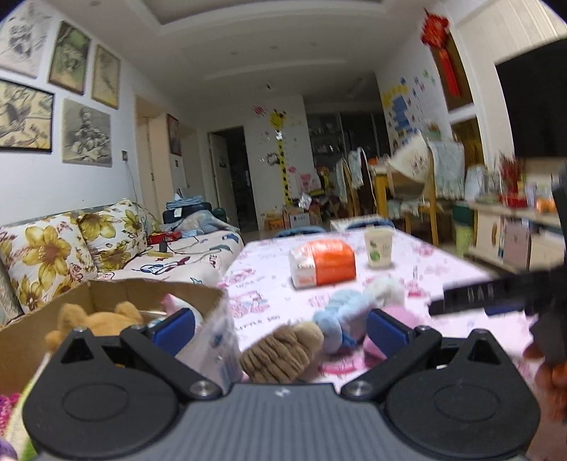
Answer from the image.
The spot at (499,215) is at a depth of one hundred eleven centimetres.
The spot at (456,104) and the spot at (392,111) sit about one hundred twenty-eight centimetres from each other.
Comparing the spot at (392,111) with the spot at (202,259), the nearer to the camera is the spot at (202,259).
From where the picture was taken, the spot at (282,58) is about two hundred forty-five centimetres away.
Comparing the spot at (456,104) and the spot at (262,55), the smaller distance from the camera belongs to the spot at (456,104).
